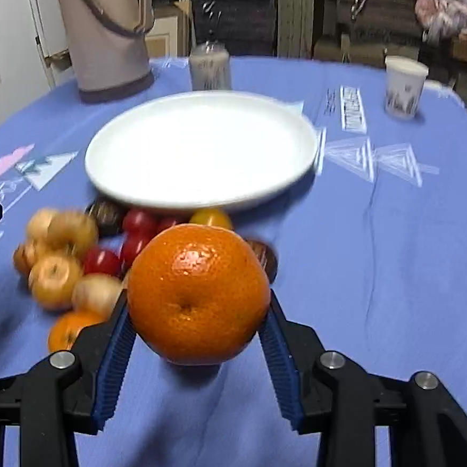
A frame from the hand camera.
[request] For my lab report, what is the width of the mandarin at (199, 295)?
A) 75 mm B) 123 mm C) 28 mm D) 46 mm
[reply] D)
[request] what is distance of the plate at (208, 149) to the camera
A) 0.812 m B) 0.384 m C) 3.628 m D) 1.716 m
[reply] B)
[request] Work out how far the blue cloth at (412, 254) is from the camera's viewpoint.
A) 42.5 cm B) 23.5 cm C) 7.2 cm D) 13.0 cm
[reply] B)
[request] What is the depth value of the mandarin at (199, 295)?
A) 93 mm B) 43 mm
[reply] A)
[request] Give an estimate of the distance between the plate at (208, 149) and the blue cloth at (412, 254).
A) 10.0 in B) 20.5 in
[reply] A)
